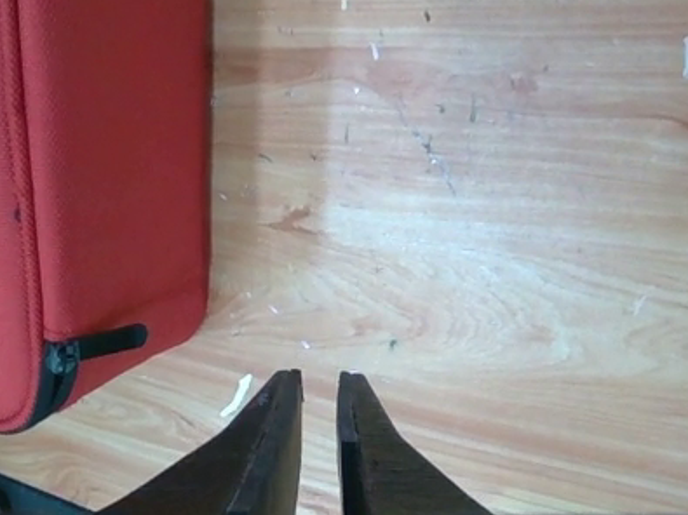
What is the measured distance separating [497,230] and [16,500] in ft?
1.31

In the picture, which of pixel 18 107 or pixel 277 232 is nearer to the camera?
pixel 18 107

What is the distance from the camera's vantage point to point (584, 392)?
0.27 m

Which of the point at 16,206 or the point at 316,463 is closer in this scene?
the point at 16,206

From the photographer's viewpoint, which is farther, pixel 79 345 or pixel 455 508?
pixel 79 345

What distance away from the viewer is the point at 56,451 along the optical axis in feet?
1.50

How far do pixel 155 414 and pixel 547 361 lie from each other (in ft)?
0.72

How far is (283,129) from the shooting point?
0.31 metres

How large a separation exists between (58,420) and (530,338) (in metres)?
0.30

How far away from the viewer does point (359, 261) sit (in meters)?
0.31

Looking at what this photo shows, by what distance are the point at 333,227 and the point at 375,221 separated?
0.064 feet

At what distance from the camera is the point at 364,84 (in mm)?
281

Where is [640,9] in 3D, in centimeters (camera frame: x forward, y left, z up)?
(22.9, -9.0, 7.5)

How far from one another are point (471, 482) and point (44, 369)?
0.575 ft

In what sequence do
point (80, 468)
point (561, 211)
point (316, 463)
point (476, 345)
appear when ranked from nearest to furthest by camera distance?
1. point (561, 211)
2. point (476, 345)
3. point (316, 463)
4. point (80, 468)

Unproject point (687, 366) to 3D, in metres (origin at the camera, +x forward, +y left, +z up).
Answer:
(0.252, -0.117, -0.037)

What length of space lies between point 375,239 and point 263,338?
8.0cm

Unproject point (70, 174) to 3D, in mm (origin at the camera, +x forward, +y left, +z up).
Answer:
(254, 92, 28)

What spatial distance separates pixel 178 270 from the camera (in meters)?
0.32

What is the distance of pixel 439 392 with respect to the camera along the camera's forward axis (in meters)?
0.30

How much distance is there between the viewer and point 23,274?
25.7 centimetres

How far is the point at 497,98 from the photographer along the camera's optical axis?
0.26m

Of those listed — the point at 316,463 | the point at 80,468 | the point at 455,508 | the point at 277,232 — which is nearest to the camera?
the point at 455,508
